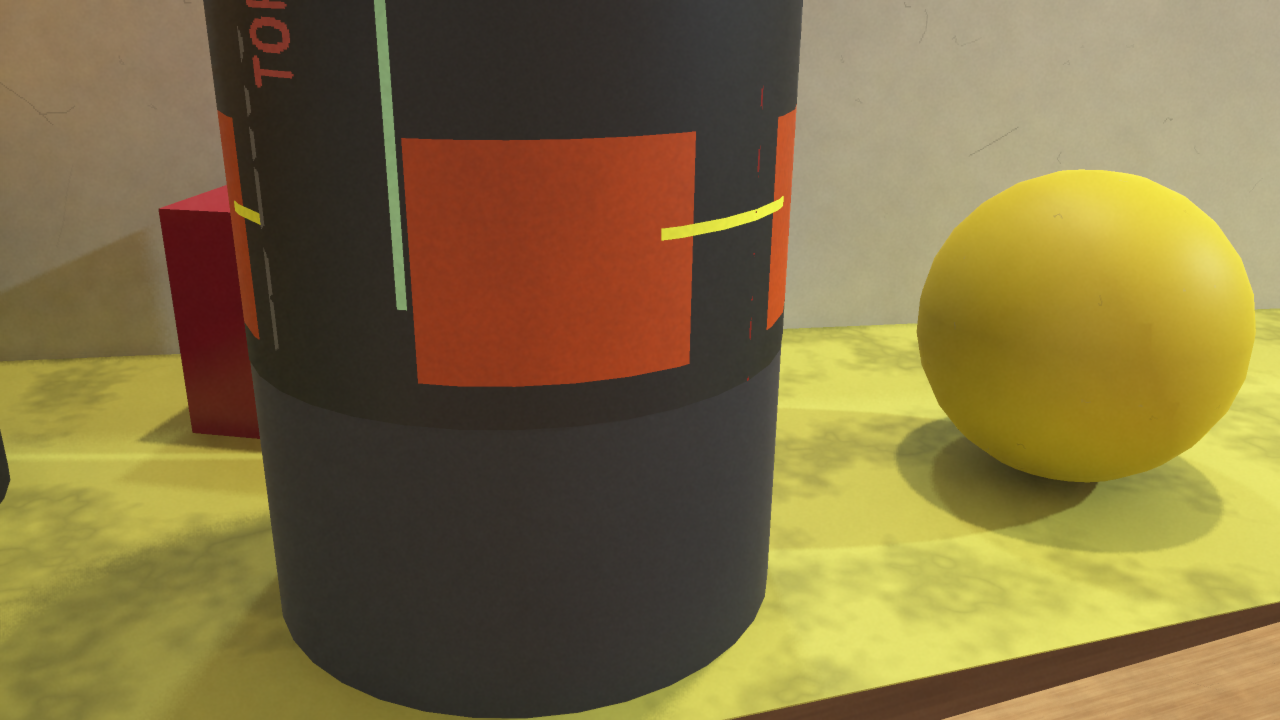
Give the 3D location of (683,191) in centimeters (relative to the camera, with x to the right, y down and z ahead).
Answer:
(0.5, -1.9, 11.6)

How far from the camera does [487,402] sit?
0.385 ft

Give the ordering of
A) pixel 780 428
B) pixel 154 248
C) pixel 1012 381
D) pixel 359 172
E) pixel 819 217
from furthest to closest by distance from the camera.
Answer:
pixel 819 217 → pixel 154 248 → pixel 780 428 → pixel 1012 381 → pixel 359 172

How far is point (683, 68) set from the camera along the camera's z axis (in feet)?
0.364

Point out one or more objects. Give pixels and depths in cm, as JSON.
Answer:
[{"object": "ball", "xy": [1086, 325], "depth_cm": 16.6}]

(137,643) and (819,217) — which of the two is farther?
(819,217)

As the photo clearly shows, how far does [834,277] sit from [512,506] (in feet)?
0.563

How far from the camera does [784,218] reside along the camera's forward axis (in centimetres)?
13.6

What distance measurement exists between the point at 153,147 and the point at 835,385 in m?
0.165

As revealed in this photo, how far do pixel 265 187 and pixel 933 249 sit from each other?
19.9 centimetres

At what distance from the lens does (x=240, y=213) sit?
0.126 m

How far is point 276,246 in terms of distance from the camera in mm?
120

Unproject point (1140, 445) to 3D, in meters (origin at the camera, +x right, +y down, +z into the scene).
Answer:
(0.083, 0.014, 0.173)

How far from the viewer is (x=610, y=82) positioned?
0.108m

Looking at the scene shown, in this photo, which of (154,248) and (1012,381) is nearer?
(1012,381)

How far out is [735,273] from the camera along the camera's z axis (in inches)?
4.94

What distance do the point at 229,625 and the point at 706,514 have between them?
0.072m

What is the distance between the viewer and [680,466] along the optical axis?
0.128 m
